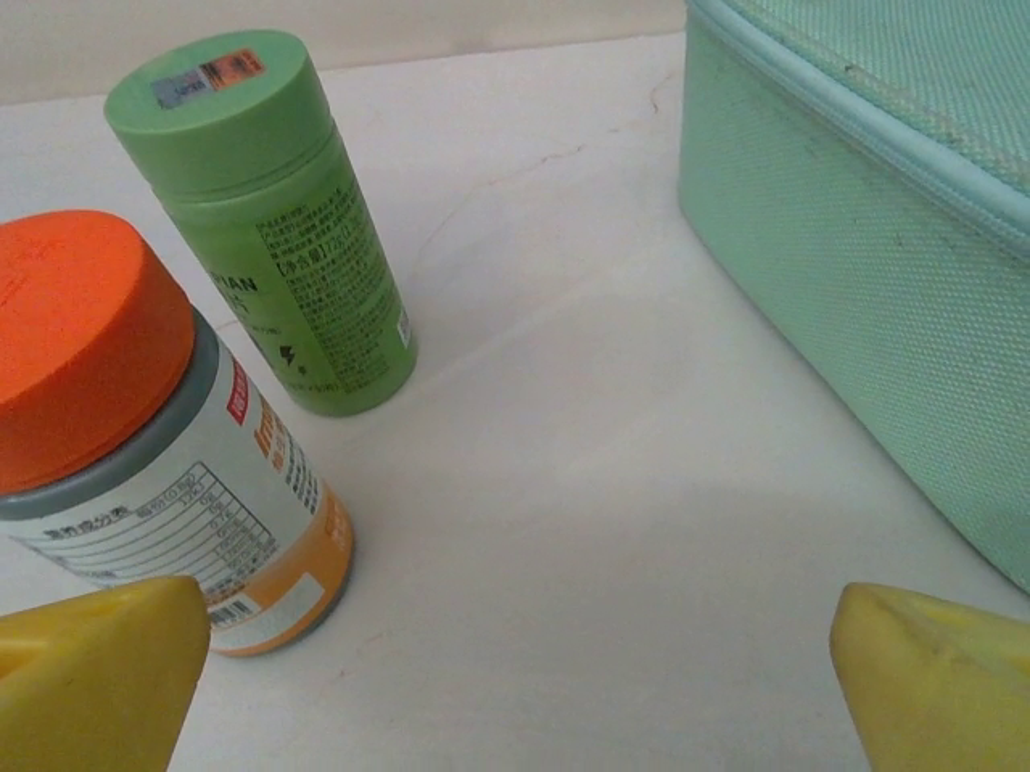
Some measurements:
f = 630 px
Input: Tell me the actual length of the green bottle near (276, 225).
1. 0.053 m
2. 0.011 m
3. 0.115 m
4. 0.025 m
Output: 3. 0.115 m
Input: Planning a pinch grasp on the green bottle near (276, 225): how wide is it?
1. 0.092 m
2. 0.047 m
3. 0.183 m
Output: 2. 0.047 m
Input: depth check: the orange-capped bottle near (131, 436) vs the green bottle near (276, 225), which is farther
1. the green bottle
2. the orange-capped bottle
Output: 1. the green bottle
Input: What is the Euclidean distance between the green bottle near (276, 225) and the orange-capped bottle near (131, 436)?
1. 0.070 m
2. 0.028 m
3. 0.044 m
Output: 1. 0.070 m
